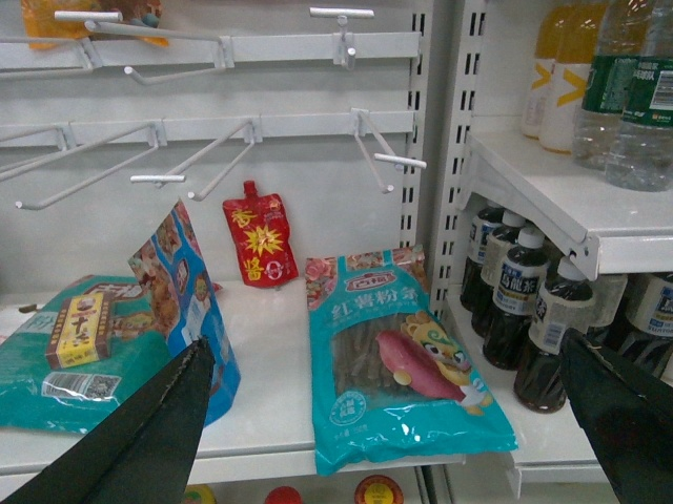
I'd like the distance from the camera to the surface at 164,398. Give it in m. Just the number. 0.077
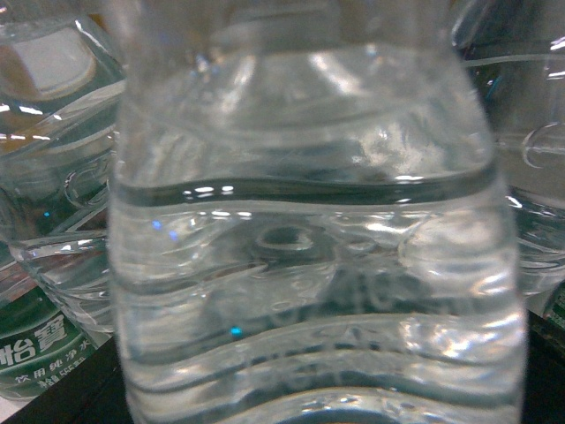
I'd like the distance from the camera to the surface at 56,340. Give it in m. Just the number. 0.136
